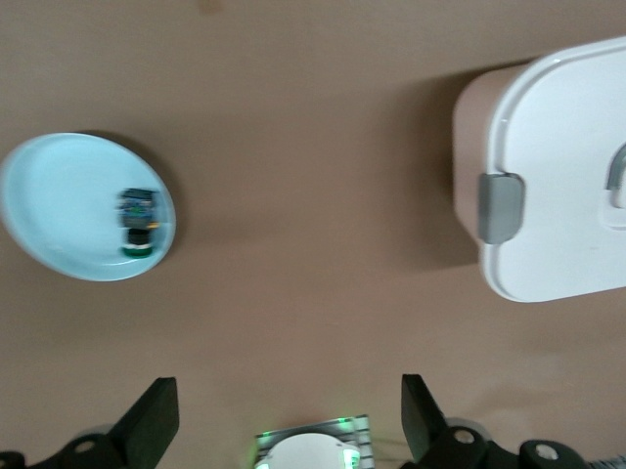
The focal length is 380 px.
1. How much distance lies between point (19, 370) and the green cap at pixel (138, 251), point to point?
12.1 inches.
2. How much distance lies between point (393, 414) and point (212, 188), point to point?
19.8 inches.
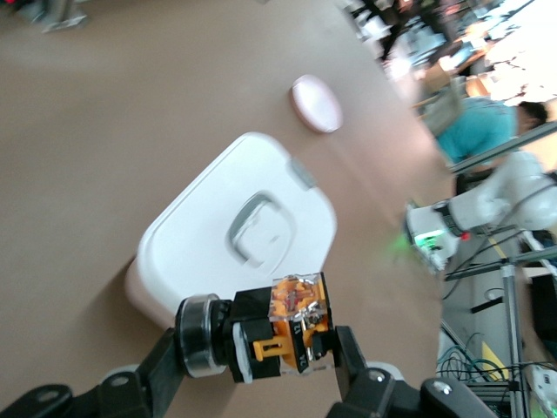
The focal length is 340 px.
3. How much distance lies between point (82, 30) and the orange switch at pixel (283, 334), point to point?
26.8 inches.
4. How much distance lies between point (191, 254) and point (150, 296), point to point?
2.6 inches.
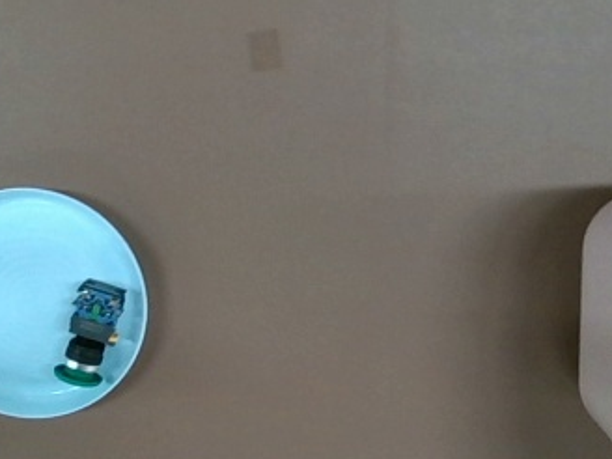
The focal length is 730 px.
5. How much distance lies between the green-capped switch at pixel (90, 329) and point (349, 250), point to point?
8.3 inches.
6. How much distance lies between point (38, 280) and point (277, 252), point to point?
7.6 inches.
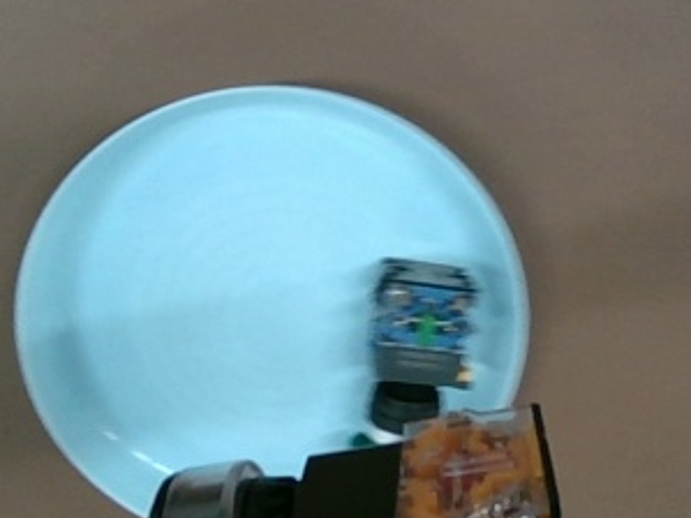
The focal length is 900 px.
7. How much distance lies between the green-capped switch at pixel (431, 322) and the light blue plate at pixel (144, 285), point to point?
4.3 inches.
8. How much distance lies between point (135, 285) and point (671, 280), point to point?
8.3 inches.
